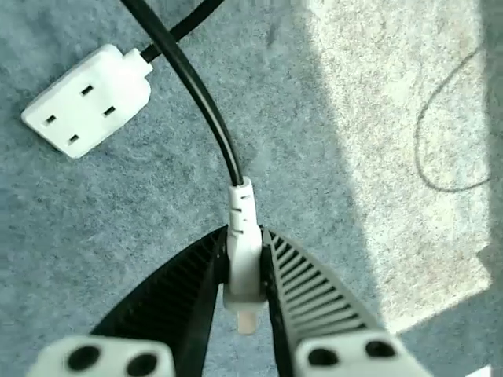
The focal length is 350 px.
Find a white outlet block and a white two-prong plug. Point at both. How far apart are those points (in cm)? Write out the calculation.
White outlet block: pixel (86, 98), depth ≈ 15.1 cm
White two-prong plug: pixel (242, 250), depth ≈ 11.8 cm
Difference across the image ≈ 8.9 cm
Depth difference = 15.1 - 11.8 = 3.3 cm
Straight-line distance = sqrt(difference across the image^2 + depth difference^2) = sqrt(8.9^2 + 3.3^2) = 9.5 cm
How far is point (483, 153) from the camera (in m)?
0.248
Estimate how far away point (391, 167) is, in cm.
23.4
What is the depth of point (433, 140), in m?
0.232
